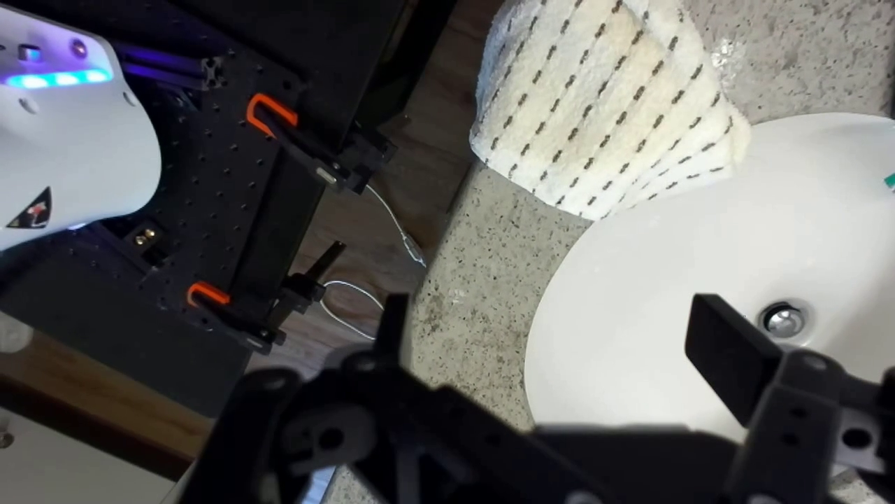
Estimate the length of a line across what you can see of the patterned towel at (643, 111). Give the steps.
Actual span ≈ 17.6 cm
Edges: (477, 111), (739, 111)
Apparent span = 739 - 477 = 262 px
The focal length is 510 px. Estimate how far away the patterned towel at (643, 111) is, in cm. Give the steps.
Distance = focal length * actual span / apparent span = 510 * 17.6 / 262 = 34.3 cm
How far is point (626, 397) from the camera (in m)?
0.55
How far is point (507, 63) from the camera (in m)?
0.37
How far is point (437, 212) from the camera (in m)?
1.33
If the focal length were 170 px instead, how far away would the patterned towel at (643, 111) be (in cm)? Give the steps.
Distance = focal length * actual span / apparent span = 170 * 17.6 / 262 = 11.4 cm
